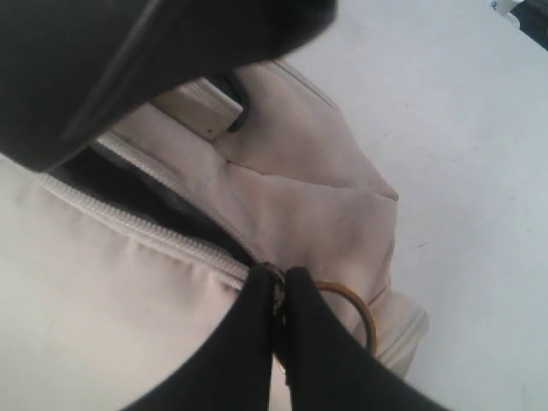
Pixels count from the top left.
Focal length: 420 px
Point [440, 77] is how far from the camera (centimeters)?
39.6 cm.

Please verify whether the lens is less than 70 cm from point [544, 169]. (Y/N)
Y.

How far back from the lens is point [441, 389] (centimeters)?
28.4 cm.

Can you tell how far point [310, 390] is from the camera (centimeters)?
6.5 cm.

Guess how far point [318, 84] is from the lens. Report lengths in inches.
14.7 in.

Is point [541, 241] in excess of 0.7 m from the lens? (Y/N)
N.

